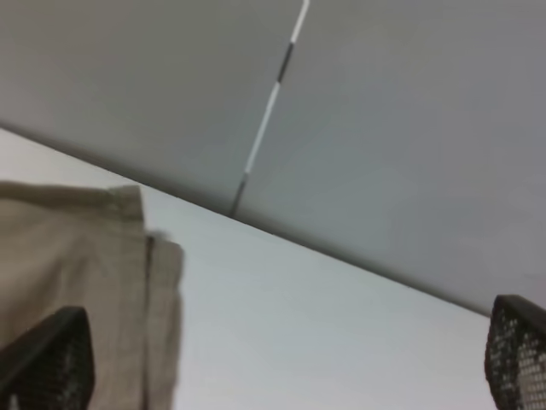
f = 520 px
How far back from the lens is the spot at pixel <14, 190>? No need to be exact.
=> 48 cm.
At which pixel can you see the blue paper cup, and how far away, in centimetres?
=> No blue paper cup in view, so I can't say.
